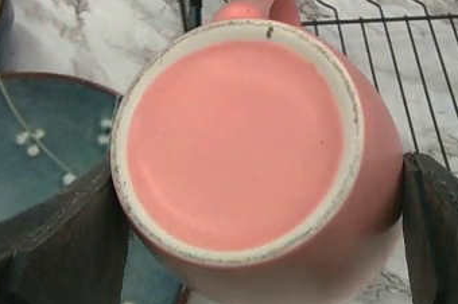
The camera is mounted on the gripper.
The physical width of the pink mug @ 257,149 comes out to 5.9 centimeters.
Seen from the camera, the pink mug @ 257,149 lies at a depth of 11.4 centimeters.
